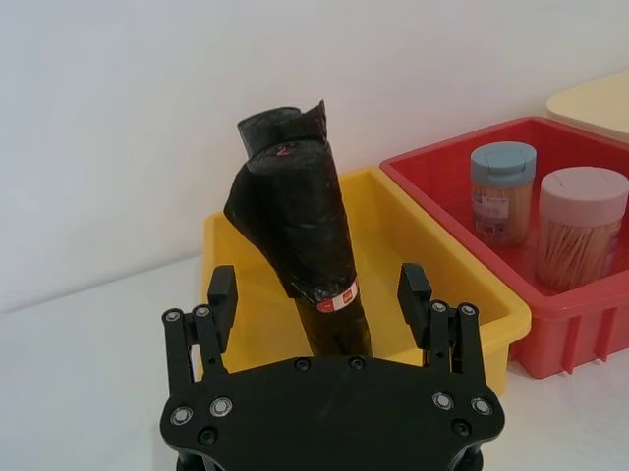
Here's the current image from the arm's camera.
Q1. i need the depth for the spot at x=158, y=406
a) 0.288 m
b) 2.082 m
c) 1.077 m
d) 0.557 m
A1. a

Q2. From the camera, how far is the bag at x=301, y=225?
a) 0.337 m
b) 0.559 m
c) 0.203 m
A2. c

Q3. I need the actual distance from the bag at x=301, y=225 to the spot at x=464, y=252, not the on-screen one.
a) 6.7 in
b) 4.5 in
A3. b

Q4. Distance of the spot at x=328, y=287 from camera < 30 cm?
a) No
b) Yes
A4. b

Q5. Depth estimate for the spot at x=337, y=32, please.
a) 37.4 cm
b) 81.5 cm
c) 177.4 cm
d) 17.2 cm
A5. a

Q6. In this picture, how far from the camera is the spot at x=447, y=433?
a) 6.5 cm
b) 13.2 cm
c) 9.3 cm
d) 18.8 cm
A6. c

